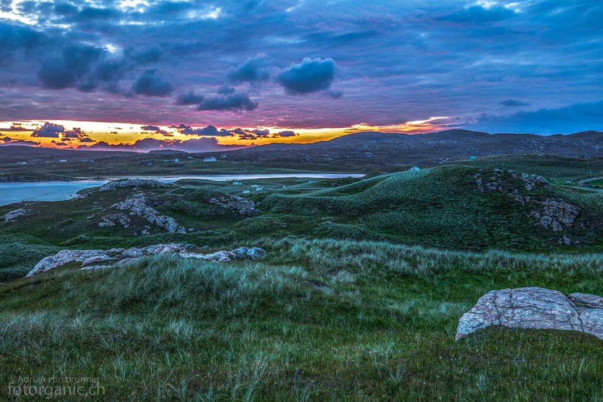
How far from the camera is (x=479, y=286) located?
55.4 ft

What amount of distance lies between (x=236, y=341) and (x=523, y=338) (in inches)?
243

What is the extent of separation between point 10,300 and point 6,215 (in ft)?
145

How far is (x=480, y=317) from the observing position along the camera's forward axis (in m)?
8.27

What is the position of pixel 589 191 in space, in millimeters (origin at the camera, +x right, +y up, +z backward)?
(44526, 1458, -50188)

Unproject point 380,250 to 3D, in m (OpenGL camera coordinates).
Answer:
(5.34, -3.33, -21.84)

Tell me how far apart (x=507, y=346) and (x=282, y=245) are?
1805 centimetres

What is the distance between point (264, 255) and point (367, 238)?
16.2 meters

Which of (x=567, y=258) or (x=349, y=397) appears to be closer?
(x=349, y=397)

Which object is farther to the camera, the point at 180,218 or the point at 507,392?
the point at 180,218

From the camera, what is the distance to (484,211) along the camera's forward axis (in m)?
39.4

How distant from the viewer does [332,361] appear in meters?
5.86

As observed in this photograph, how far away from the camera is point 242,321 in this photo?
967cm

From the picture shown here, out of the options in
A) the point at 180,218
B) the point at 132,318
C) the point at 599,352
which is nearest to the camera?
the point at 599,352

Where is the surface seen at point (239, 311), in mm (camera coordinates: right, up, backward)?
(-1998, -3542, -10430)

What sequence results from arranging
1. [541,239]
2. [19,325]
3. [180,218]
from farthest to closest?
[180,218], [541,239], [19,325]

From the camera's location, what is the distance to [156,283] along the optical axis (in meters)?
11.6

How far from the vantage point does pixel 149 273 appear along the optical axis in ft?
39.7

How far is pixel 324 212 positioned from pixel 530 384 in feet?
137

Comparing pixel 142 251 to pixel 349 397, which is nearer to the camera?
pixel 349 397

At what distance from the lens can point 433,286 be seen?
55.8 ft

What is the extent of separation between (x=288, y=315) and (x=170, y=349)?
4.37 metres

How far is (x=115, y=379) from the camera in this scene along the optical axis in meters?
4.98
